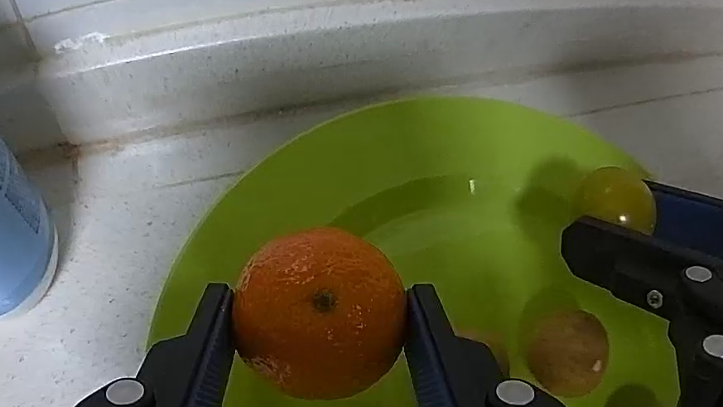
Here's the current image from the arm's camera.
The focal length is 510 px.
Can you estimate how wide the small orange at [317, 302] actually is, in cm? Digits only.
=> 3.7
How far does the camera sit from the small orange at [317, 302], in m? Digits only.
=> 0.100
